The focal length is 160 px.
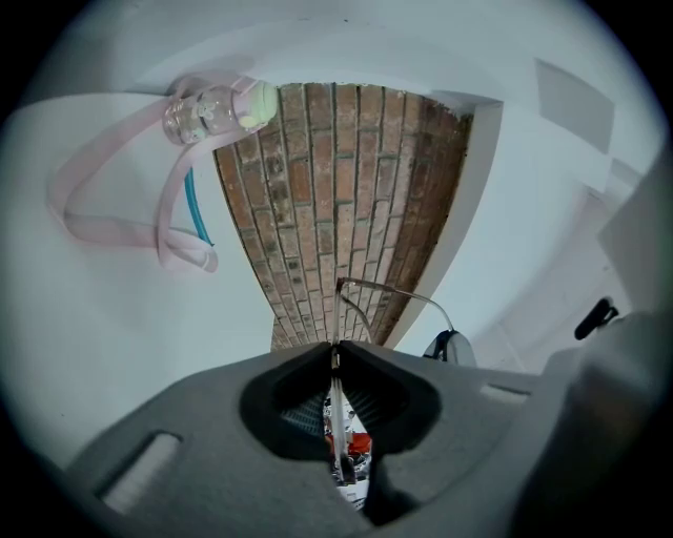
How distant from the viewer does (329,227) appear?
1.625ft

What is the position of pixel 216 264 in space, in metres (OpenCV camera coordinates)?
(-0.253, -0.006, 0.288)

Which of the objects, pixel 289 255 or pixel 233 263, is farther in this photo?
pixel 289 255

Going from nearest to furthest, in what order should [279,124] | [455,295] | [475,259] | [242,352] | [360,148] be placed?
[279,124] < [360,148] < [242,352] < [475,259] < [455,295]

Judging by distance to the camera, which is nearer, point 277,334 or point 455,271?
point 455,271

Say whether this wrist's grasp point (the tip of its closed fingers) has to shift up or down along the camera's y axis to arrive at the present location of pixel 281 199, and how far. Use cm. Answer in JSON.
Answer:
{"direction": "up", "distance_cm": 24.3}

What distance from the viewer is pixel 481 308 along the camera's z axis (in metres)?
0.766

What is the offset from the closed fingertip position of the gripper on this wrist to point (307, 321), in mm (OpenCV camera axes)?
(-169, 247, 740)

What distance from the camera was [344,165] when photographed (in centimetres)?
37.7

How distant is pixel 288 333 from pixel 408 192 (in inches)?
37.63

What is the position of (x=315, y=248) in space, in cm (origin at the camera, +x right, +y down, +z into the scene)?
(-7.1, -6.4, 54.0)

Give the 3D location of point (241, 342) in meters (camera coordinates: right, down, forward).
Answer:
(-0.288, 0.227, 0.413)

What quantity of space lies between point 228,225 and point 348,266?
0.436 metres

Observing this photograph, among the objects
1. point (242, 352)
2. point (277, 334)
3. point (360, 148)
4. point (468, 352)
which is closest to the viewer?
point (468, 352)

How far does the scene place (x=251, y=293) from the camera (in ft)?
1.729

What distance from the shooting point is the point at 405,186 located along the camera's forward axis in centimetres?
43.8

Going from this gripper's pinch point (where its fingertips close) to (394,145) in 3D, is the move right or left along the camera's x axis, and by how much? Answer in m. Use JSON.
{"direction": "right", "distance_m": 0.150}

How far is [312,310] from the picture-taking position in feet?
2.582

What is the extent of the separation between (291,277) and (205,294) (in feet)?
1.129

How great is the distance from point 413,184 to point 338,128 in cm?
27.8

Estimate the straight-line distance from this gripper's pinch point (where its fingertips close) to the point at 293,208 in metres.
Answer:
0.414

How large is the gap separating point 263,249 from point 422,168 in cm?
57.0

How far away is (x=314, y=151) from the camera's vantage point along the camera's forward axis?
344 mm

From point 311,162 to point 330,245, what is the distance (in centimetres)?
26.8

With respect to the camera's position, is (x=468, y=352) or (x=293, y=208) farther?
(x=293, y=208)

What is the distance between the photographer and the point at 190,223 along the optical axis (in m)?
0.242

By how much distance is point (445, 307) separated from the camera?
666mm
